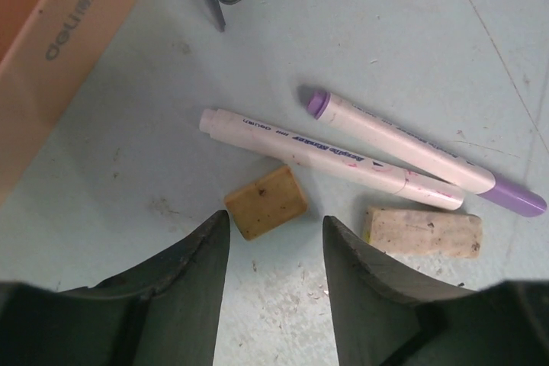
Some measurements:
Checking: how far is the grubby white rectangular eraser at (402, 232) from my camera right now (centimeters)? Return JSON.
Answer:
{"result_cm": 14.9}
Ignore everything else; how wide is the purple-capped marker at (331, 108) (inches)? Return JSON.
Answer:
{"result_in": 0.5}
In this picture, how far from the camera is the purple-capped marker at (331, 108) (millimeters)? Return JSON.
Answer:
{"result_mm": 138}
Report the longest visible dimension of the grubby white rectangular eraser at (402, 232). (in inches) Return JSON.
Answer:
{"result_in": 2.2}
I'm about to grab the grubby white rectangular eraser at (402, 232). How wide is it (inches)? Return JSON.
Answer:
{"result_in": 0.8}
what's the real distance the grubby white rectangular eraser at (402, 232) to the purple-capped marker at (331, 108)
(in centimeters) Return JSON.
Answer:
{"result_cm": 6.5}
